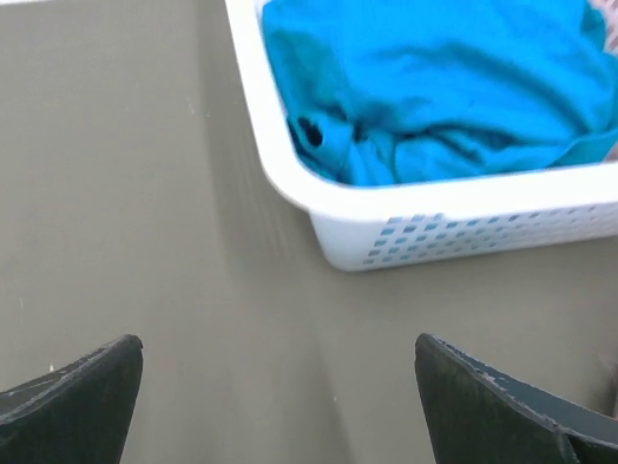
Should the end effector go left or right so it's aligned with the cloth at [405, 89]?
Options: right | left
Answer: right
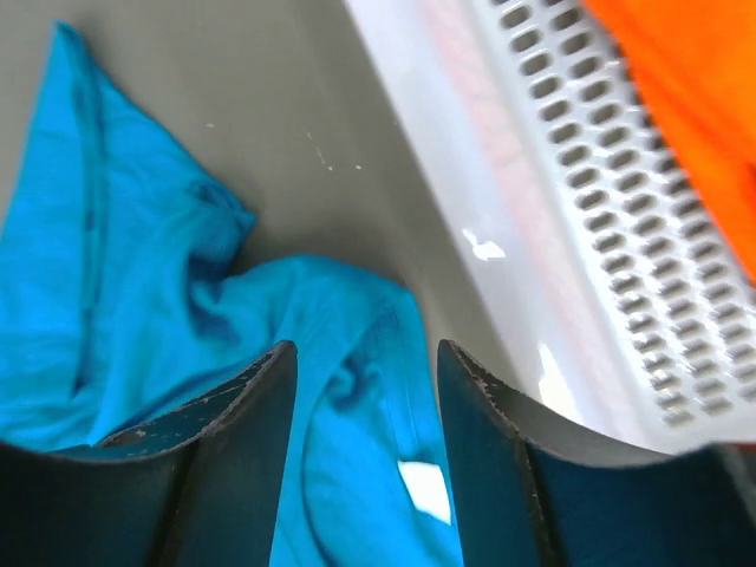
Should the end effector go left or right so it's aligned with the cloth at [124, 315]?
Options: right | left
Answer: left
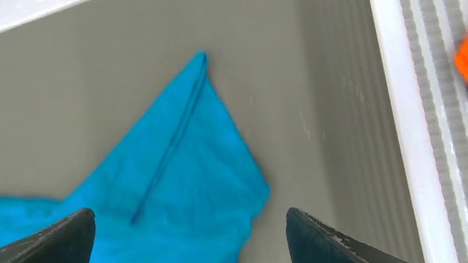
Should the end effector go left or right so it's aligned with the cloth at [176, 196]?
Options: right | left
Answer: left
